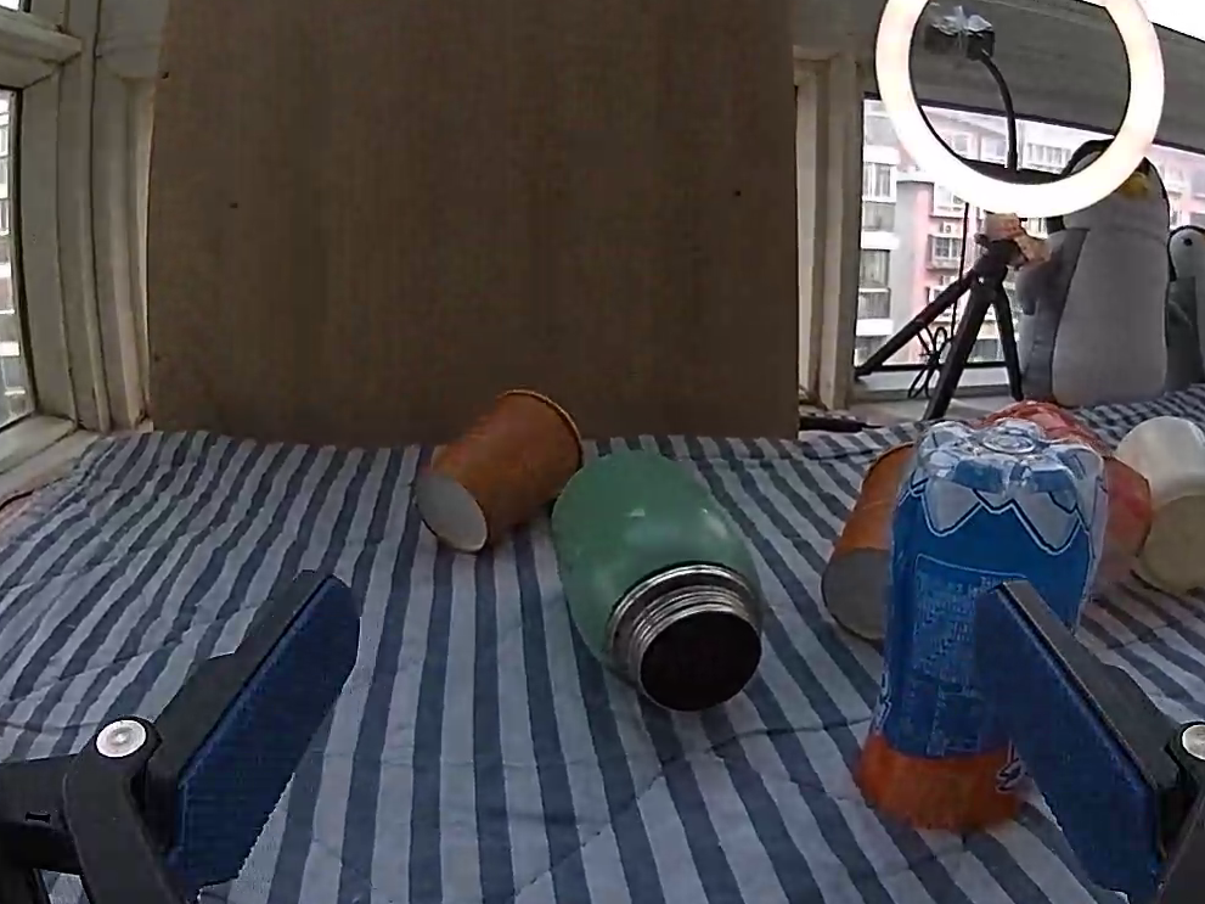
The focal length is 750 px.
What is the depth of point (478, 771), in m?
0.226
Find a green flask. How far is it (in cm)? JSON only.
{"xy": [659, 578], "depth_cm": 25.9}
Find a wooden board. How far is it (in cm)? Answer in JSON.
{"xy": [429, 187], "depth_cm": 55.9}
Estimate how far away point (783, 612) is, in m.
0.339
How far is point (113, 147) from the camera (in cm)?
54.7
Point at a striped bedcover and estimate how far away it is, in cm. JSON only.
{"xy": [517, 886], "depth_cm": 17.7}
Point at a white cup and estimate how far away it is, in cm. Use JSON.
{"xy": [1193, 495], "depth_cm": 31.5}
